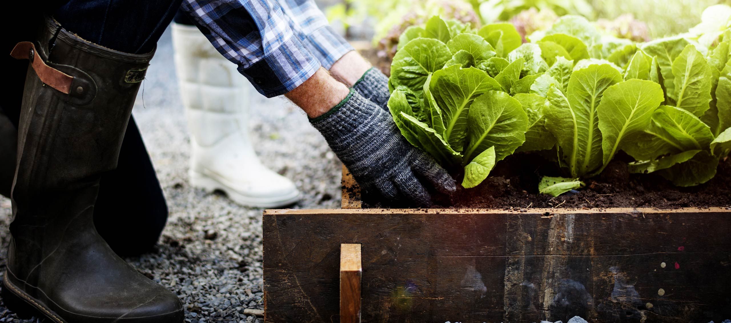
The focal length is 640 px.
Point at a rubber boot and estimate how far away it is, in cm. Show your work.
Position in the image: (222, 125)
Opposite edges: (178, 23), (256, 205)
Span in pixels = √((256 − 178)² + (205 − 23)²) = 198 px
True span ≈ 41.7 cm
Depth = focal length × true span / span in pixels = 640 × 41.7 / 198 = 134.8 cm
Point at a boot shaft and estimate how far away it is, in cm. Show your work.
Position in the image: (67, 145)
Opposite edges: (34, 280), (89, 42)
Span in pixels = √((89 − 34)² + (280 − 42)²) = 244 px
True span ≈ 29.7 cm
Depth = focal length × true span / span in pixels = 640 × 29.7 / 244 = 77.9 cm
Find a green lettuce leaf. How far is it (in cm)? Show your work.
Position in the image: (580, 117)
Opposite edges: (571, 175), (588, 65)
Span in pixels = √((588 − 571)² + (175 − 65)²) = 111 px
True span ≈ 14.5 cm
Depth = focal length × true span / span in pixels = 640 × 14.5 / 111 = 83.6 cm
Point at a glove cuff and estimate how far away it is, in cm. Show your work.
Position in the image: (348, 119)
Opposite edges: (320, 132), (377, 106)
Span in pixels = √((377 − 320)² + (132 − 106)²) = 63 px
True span ≈ 7.8 cm
Depth = focal length × true span / span in pixels = 640 × 7.8 / 63 = 79.2 cm
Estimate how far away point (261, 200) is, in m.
1.32
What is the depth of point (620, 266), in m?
0.78
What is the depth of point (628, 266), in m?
0.78
